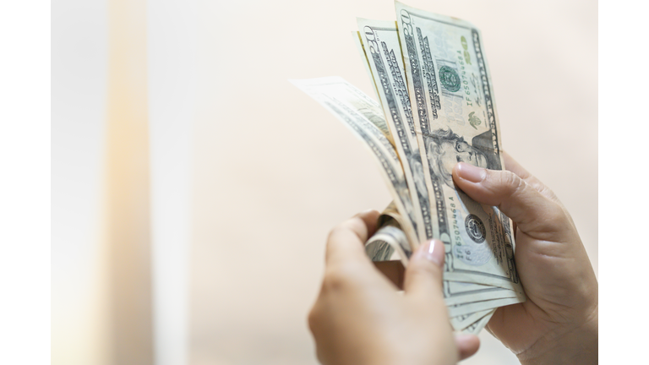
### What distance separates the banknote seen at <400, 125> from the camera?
About 22 cm.

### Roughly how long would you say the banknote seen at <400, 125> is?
About 15 cm.

